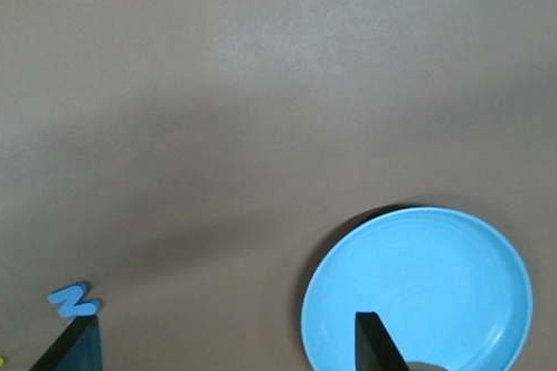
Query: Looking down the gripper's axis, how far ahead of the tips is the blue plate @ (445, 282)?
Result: 8.4 in
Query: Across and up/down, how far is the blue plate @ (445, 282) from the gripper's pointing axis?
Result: right 7.1 in, down 2.9 in
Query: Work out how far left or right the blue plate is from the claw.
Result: right 7.1 in
